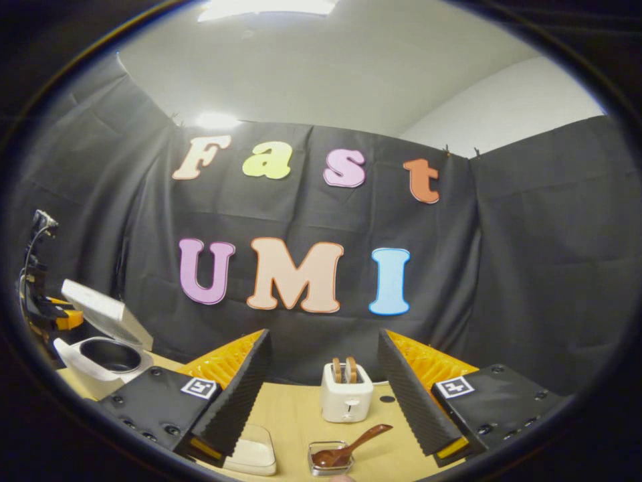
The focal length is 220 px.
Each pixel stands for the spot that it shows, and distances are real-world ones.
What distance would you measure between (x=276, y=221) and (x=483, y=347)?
1179 millimetres

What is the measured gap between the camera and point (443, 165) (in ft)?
3.990

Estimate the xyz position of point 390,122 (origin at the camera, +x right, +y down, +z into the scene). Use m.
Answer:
(1.099, -2.210, 2.887)

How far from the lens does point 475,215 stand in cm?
103.4

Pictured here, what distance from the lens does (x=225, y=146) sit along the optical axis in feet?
3.512

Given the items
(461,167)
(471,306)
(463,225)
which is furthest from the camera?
(461,167)

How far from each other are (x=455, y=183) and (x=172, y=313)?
5.796 feet

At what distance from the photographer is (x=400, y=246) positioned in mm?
964

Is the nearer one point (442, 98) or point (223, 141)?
point (223, 141)

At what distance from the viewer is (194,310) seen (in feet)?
2.558

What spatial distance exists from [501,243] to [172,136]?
6.855 ft

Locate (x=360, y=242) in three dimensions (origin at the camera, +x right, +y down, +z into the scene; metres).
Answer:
(0.177, 0.005, 0.966)

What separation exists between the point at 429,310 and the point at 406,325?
130mm

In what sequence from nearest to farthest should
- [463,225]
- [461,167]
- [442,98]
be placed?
[463,225], [461,167], [442,98]

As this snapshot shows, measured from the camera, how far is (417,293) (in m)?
0.877

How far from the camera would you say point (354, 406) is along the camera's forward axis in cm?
41.1

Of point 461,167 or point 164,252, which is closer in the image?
point 164,252

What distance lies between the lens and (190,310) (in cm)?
77.5

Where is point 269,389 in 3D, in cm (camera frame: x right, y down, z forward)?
(-20.3, 63.1, 61.3)

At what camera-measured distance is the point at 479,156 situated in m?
1.179

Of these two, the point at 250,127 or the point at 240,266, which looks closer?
the point at 240,266

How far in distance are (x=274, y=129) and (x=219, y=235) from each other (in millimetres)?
830

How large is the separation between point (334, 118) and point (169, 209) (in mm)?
2926
